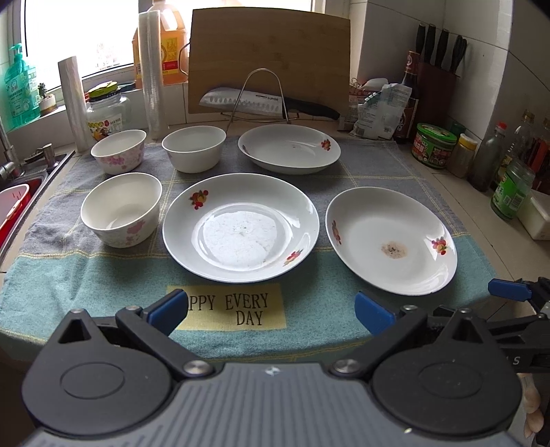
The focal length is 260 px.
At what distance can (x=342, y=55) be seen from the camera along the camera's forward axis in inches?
18.12

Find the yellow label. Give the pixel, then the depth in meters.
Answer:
(234, 311), 0.240 meters

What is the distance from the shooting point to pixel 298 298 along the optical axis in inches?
9.96

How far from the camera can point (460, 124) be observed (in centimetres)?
46.6

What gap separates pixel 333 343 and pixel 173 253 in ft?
0.593

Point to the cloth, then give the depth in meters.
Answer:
(405, 164), 0.479 meters

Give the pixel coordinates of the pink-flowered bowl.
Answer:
(119,151)

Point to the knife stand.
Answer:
[436,94]

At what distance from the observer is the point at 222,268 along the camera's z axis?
0.878 ft

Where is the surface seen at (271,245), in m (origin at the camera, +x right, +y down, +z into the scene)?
(-0.001, 0.017, 0.297)

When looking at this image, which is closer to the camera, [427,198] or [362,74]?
[427,198]

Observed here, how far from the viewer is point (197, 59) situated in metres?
0.432

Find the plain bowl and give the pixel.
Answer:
(194, 148)

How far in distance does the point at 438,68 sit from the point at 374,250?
51.9 cm

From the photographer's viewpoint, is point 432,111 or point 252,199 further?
point 432,111

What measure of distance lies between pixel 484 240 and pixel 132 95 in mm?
811

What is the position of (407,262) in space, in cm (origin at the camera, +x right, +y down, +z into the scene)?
(16.9, 3.9, 28.7)

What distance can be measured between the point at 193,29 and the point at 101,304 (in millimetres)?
533

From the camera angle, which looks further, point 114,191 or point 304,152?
point 304,152

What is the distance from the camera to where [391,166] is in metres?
0.468

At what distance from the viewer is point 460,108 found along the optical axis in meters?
0.475

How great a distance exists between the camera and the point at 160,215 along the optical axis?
33.2 cm
